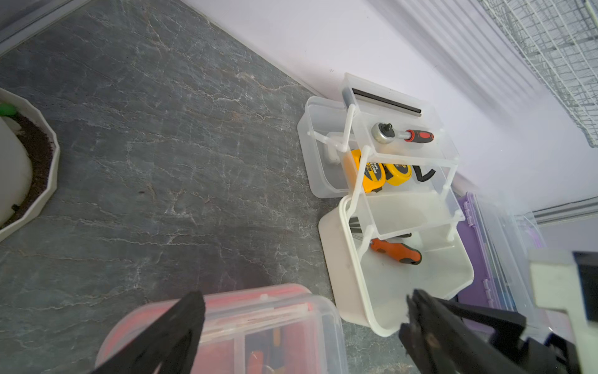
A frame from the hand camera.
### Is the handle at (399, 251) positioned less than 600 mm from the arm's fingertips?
yes

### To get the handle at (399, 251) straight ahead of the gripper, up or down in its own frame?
down

